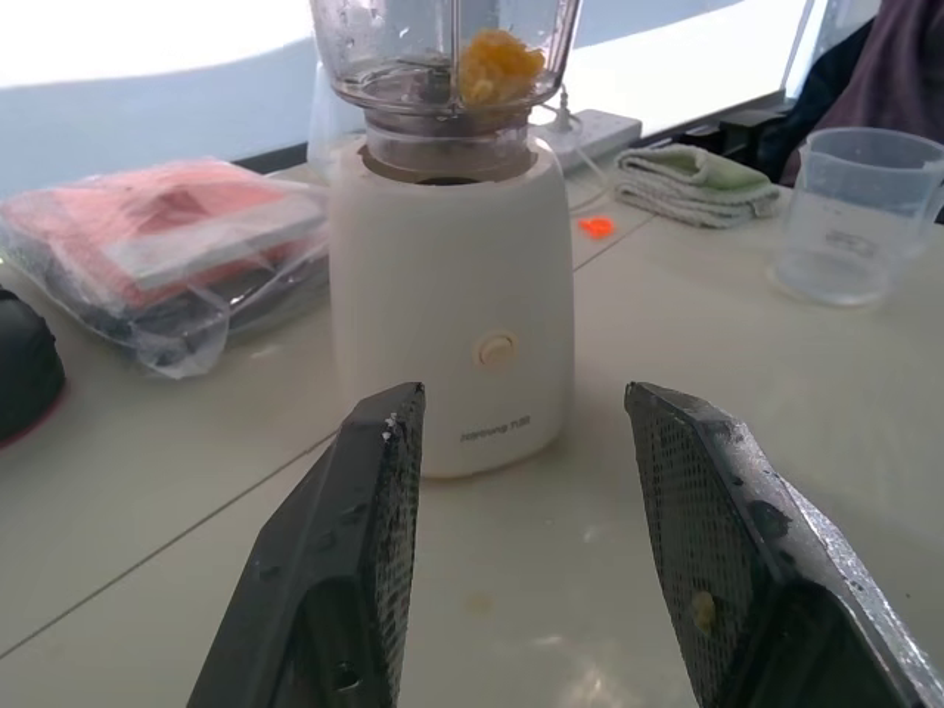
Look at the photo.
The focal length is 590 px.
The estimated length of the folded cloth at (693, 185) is 0.164 m.
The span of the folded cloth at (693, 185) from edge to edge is 0.075 m.
